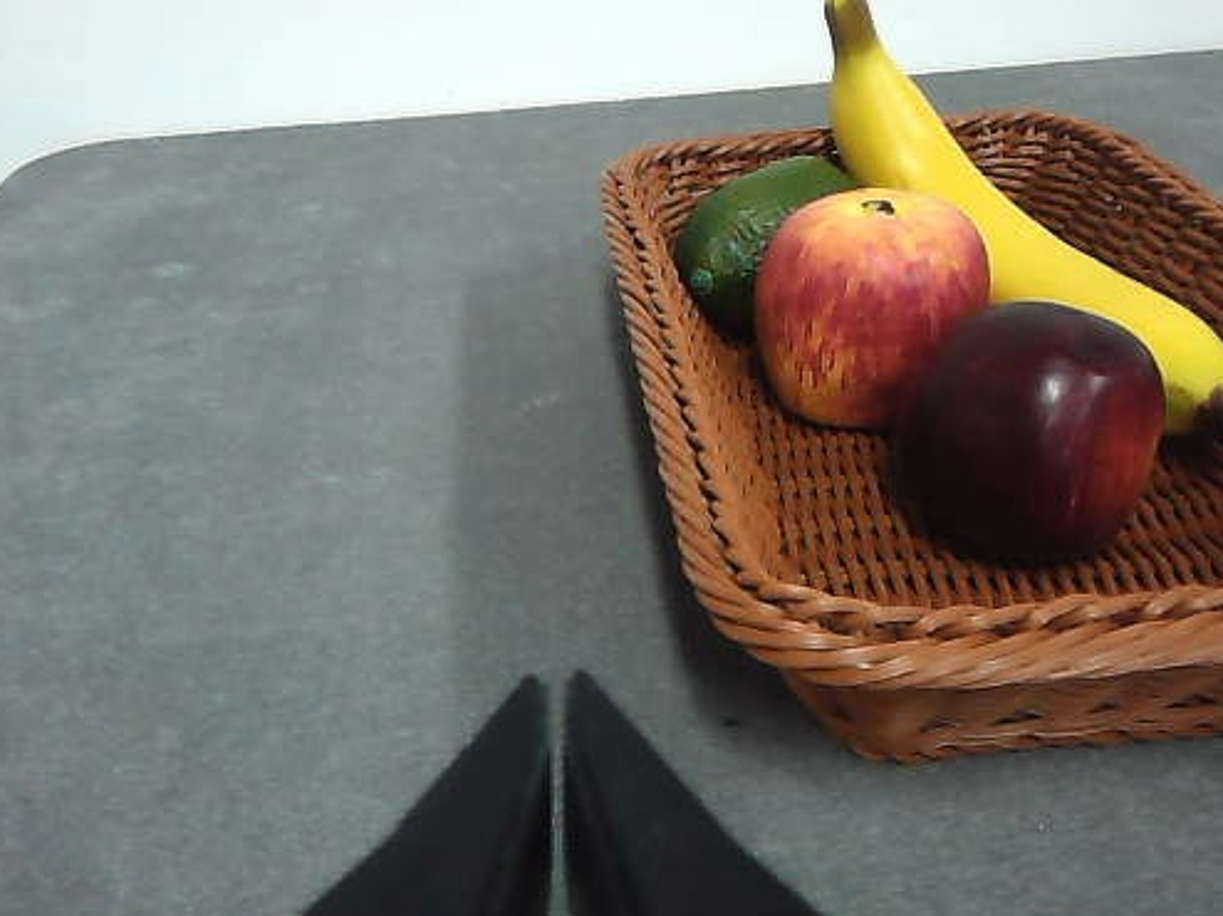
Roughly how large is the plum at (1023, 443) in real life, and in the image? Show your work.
Actual size ≈ 6.7 cm
Edge pixels: (969, 554), (1088, 315)
Apparent size = √((1088 − 969)² + (554 − 315)²) = 267 px
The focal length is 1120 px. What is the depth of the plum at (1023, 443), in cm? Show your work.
Depth = focal length × actual size / apparent size = 1120 × 6.7 / 267 = 28.1 cm
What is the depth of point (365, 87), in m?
0.693
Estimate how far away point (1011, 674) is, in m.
0.205
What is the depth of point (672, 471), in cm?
25.6
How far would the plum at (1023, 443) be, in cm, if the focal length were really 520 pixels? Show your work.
Depth = focal length × actual size / apparent size = 520 × 6.7 / 267 = 13.0 cm
